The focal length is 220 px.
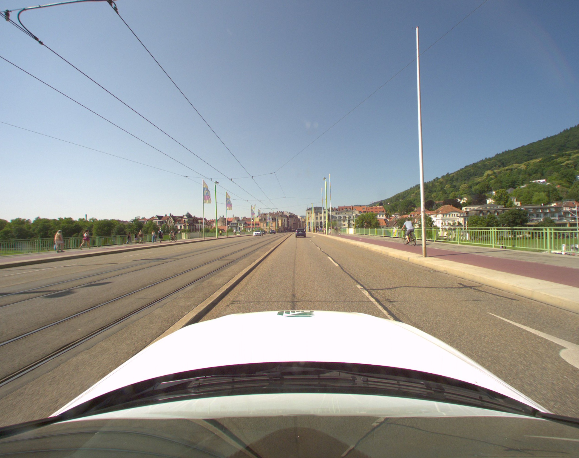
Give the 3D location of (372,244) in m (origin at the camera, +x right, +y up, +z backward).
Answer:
(6.15, -1.11, -16.50)

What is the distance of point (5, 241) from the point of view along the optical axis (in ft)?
50.8

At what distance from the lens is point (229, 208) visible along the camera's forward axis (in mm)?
49034

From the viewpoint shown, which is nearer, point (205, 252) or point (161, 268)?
point (161, 268)

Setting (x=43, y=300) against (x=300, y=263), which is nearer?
(x=43, y=300)

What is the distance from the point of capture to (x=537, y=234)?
365 inches

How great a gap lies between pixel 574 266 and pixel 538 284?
290 cm

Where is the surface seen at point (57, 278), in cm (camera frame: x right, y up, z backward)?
(-727, -153, -711)

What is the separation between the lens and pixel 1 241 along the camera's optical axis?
601 inches

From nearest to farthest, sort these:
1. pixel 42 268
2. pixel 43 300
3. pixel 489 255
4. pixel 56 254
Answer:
pixel 43 300 → pixel 489 255 → pixel 42 268 → pixel 56 254

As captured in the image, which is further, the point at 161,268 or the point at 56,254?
the point at 56,254

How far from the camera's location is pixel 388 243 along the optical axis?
52.4 feet

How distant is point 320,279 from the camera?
646 centimetres

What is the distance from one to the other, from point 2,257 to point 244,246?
15042mm

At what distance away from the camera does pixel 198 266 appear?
8.96 metres

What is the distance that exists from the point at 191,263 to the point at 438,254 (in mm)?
10738

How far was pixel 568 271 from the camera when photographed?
5.74m

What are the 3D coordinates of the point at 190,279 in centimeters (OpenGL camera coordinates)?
(-288, -144, -655)

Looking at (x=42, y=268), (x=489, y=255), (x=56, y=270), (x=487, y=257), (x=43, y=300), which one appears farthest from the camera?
(x=42, y=268)

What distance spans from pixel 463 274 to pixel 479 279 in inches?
23.6

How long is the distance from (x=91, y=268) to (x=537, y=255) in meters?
18.0

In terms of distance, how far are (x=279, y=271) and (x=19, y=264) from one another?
14.6m

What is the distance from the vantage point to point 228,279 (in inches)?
247
